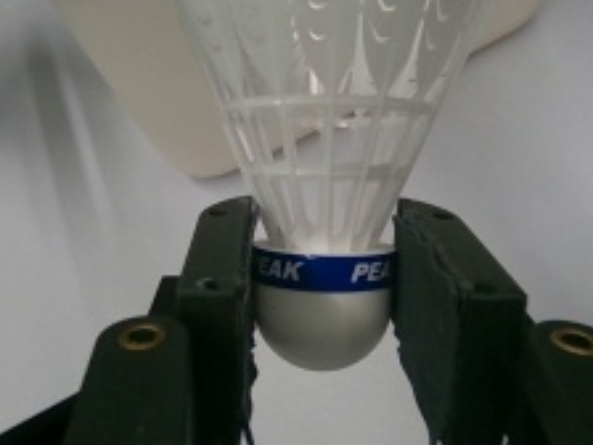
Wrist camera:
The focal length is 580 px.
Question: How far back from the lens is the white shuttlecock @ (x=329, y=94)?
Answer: 7.2 cm or so.

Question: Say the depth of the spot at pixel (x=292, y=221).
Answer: The camera is 8.2 cm from the spot at pixel (x=292, y=221).

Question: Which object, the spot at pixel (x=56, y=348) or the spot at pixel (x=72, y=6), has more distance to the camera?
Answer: That would be the spot at pixel (x=56, y=348).

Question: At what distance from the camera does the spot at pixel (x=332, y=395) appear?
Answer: The camera is 26.2 cm from the spot at pixel (x=332, y=395).

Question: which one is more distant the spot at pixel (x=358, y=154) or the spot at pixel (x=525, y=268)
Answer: The spot at pixel (x=525, y=268) lies farther out.

